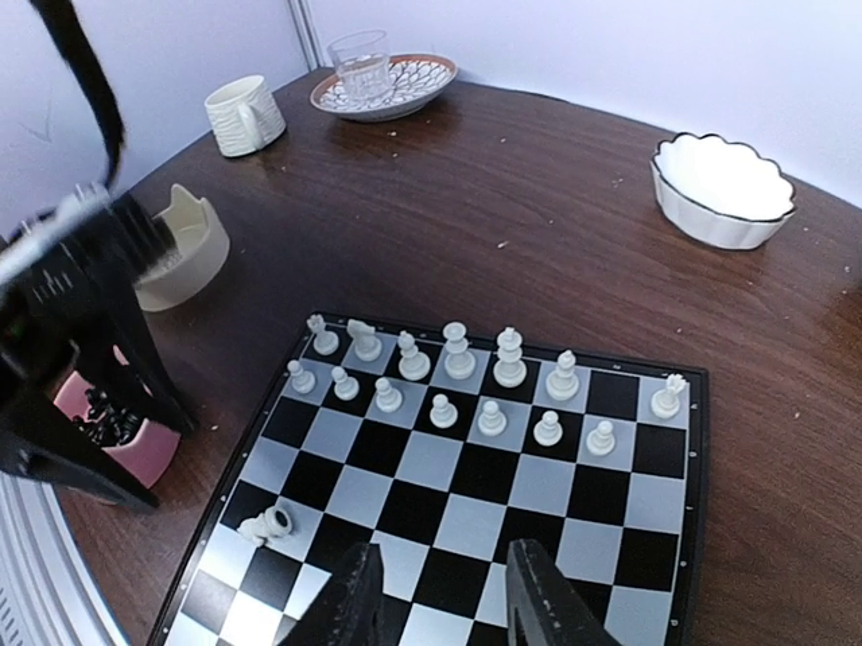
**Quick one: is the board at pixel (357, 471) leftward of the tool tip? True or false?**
true

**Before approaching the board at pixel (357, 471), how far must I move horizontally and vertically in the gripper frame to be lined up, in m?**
left: 0.048, down: 0.093

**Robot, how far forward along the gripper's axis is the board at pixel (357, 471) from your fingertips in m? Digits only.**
0.130

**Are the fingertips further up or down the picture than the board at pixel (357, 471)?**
down

